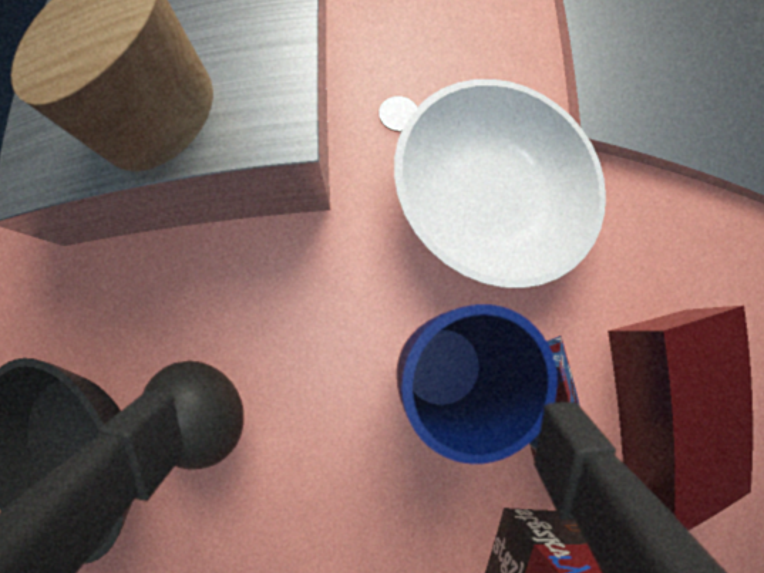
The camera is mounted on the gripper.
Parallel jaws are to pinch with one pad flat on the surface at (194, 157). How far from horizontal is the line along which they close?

90 degrees

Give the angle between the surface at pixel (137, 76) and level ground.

90 degrees

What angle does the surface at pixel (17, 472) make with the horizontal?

72 degrees

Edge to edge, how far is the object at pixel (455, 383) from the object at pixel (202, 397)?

6.0 centimetres

